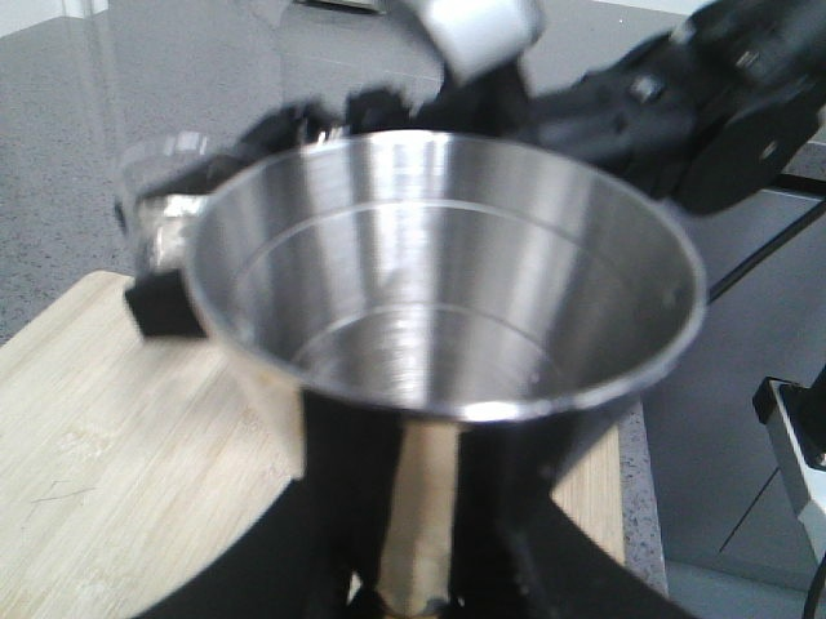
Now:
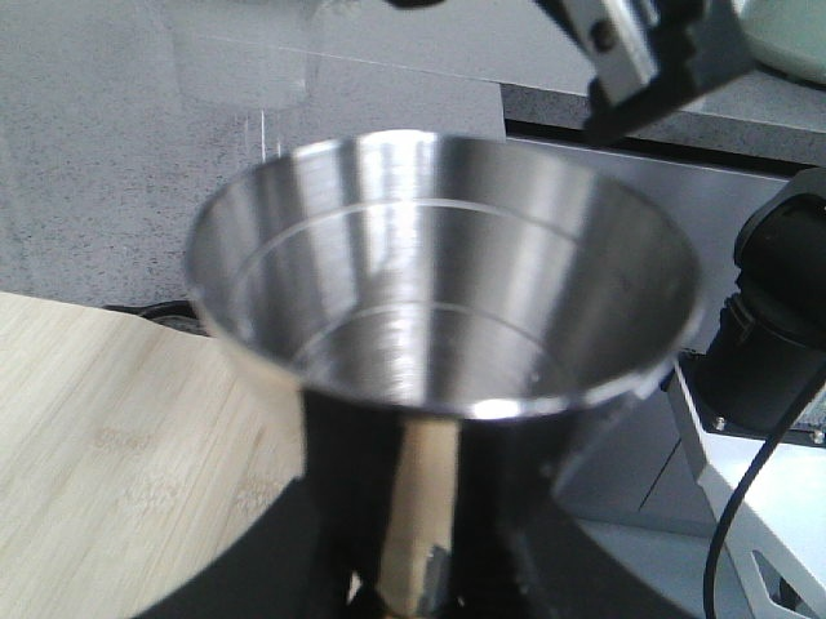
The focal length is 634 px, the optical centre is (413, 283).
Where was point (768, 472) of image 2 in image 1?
out of view
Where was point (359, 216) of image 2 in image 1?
moved
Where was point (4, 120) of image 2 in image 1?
[147, 133]
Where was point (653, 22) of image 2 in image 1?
moved
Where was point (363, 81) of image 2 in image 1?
hidden
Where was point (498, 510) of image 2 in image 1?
on the gripper
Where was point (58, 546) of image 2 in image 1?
[217, 507]
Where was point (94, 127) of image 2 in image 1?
[225, 141]
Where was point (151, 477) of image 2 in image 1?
hidden
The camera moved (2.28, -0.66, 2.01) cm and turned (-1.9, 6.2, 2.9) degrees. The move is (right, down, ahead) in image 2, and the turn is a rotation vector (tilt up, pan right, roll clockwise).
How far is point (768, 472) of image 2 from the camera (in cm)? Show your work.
In image 1: out of view, so can't triangulate
Depth: about 43.4 cm
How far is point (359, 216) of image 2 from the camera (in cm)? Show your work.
In image 1: it moved, so can't triangulate
Depth: about 11.0 cm
